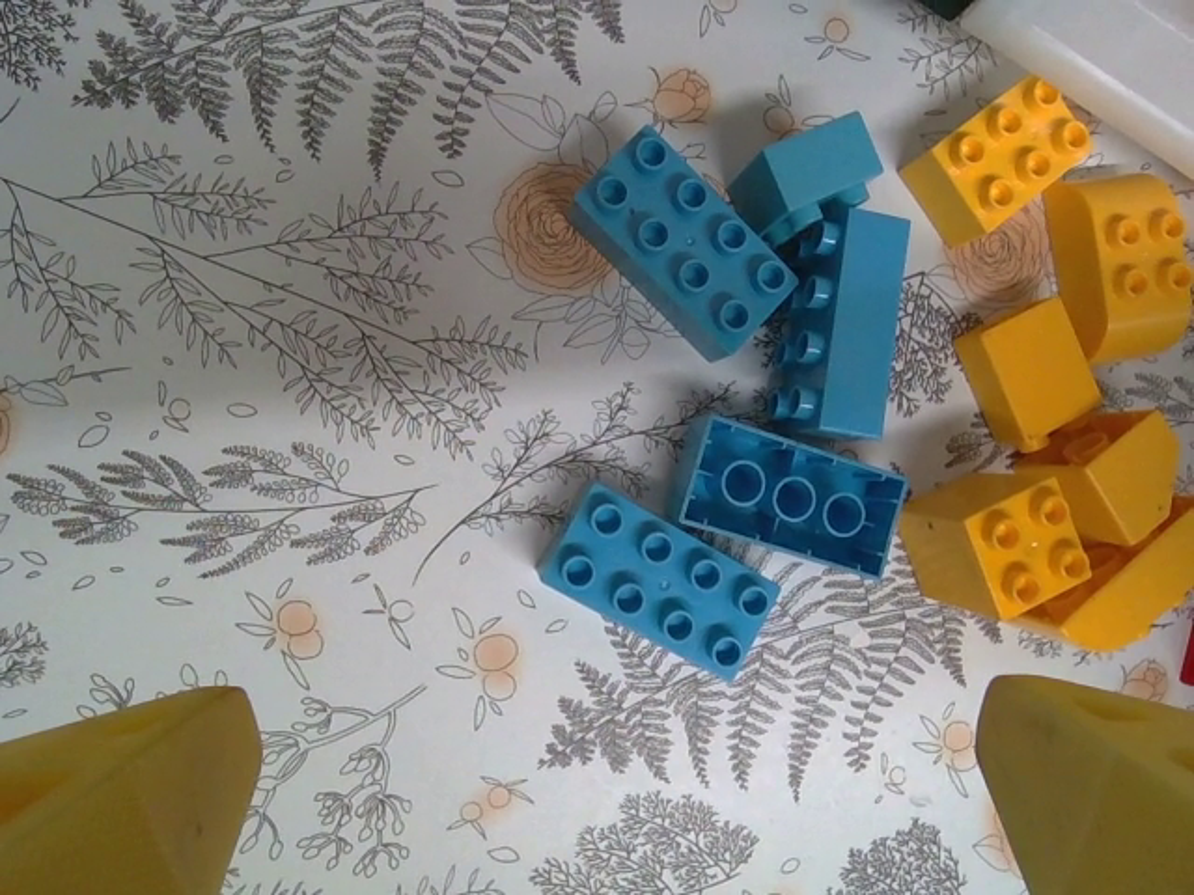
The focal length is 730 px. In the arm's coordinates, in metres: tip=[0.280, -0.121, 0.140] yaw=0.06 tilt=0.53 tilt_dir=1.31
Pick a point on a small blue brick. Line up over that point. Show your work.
Small blue brick: pixel (620, 560)
Where the gripper would land: (544, 592)
Error right in the picture ≈ 0.021 m
Error up in the picture ≈ 0.008 m
Picture right, in the arm's axes = (cos(yaw), sin(yaw)) = (cos(0.06), sin(0.06)) = (0.998, 0.060)
Picture up, in the arm's axes = (-sin(yaw), cos(yaw)) = (-0.060, 0.998)
Move = error right × picture right + error up × picture up = 0.021 × (0.998, 0.060) + 0.008 × (-0.060, 0.998) = (0.020, 0.009) m
New position = tip + move = (0.280, -0.121) + (0.020, 0.009) = (0.300, -0.112) m
Distance to move = √(0.020² + 0.009²) = 0.022 m
Lined up before moving (within 0.02 m)? 0.022 ≥ 0.02, so no
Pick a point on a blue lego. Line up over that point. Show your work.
Blue lego: pixel (823, 166)
Where the gripper would land: (544, 592)
Error right in the picture ≈ 0.077 m
Error up in the picture ≈ 0.116 m
Picture right, in the arm's axes = (cos(yaw), sin(yaw)) = (cos(0.06), sin(0.06)) = (0.998, 0.060)
Picture up, in the arm's axes = (-sin(yaw), cos(yaw)) = (-0.060, 0.998)
Move = error right × picture right + error up × picture up = 0.077 × (0.998, 0.060) + 0.116 × (-0.060, 0.998) = (0.070, 0.120) m
New position = tip + move = (0.280, -0.121) + (0.070, 0.120) = (0.350, -0.001) m
Distance to move = √(0.070² + 0.120²) = 0.139 m
Lined up before moving (within 0.02 m)? 0.139 ≥ 0.02, so no
